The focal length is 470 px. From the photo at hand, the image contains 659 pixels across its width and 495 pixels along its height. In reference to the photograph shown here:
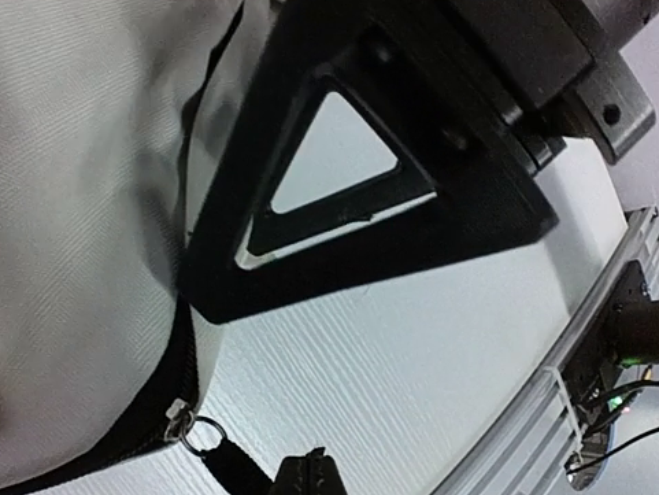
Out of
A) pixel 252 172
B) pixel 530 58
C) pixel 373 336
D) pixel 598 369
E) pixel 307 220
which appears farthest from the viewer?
pixel 598 369

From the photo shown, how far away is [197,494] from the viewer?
21.4 centimetres

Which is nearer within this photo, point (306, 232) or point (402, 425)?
point (306, 232)

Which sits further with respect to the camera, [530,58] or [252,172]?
[252,172]

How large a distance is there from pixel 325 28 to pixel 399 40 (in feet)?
0.044

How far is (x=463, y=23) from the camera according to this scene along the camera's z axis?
7.4 centimetres

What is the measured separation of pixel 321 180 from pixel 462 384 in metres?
0.174

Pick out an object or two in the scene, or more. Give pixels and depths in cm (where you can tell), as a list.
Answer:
- metal ring (204,432)
- black zipper (119,447): 19.7 cm
- black strap (244,477): 22.8 cm

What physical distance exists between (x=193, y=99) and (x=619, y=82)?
0.200 meters

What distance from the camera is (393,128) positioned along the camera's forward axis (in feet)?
0.288

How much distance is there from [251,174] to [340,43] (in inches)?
1.35

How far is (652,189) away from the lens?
0.471 metres

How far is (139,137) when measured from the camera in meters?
0.211

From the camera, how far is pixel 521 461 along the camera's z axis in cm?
32.3

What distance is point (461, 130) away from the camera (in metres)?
0.082

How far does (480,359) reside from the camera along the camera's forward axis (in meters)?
0.328

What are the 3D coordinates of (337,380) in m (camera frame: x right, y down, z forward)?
(0.005, 0.078, 0.265)

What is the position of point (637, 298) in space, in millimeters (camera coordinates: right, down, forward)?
(344, 58, 442)
